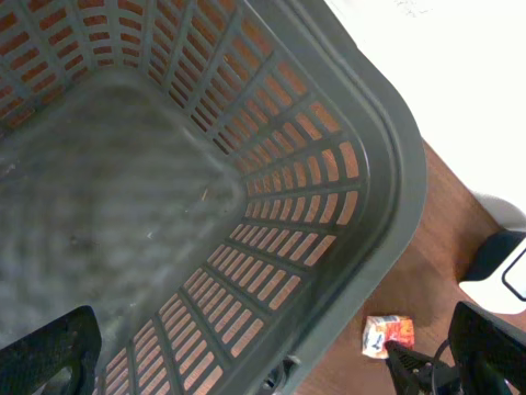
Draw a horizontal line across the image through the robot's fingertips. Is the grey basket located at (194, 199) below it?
No.
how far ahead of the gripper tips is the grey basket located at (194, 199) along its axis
About 12.1 inches, forward only.
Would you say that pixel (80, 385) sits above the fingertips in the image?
No.
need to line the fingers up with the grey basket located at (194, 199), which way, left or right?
It's left for the grey basket located at (194, 199).
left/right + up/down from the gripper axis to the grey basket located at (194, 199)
Go 3.9 inches left and 4.5 inches down.
